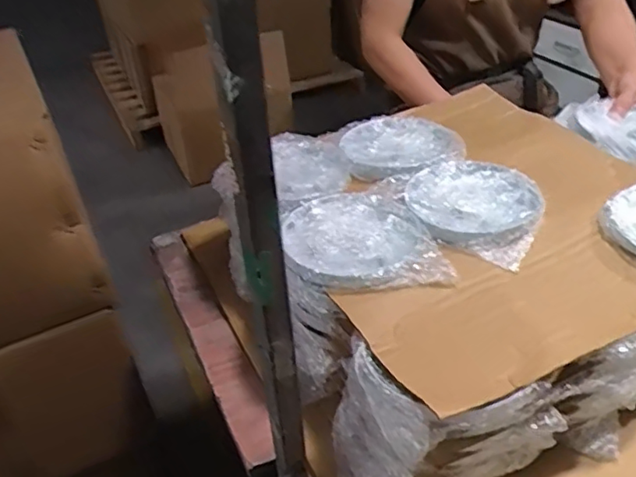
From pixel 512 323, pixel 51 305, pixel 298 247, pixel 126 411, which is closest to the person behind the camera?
pixel 512 323

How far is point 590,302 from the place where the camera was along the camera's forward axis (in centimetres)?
50.8

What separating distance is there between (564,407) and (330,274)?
224 millimetres

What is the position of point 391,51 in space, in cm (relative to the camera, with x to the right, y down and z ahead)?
(12.4, -31.6, 101.5)

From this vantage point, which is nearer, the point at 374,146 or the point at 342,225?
the point at 342,225

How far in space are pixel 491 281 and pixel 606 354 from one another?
11.4 cm

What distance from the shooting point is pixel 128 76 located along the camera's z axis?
256.4 centimetres

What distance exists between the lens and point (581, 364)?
469mm

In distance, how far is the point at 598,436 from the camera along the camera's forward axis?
1.771 feet

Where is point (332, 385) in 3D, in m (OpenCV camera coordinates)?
(0.014, 0.144, 0.592)

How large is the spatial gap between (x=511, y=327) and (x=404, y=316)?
3.46 inches

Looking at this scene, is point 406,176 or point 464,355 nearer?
point 464,355

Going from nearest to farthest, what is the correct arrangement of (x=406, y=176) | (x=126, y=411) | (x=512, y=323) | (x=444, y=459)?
(x=444, y=459), (x=512, y=323), (x=406, y=176), (x=126, y=411)

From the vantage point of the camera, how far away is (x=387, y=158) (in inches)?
27.92

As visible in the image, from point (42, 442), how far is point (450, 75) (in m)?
0.908

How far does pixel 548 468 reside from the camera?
0.524 m

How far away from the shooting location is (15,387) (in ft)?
2.861

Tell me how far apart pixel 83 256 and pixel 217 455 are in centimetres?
42.9

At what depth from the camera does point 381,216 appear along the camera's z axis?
60.8cm

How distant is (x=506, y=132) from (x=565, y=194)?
0.135m

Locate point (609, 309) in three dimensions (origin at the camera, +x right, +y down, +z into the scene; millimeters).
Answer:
(240, 58, 496)

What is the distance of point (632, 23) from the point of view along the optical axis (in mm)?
929

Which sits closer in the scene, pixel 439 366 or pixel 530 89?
pixel 439 366
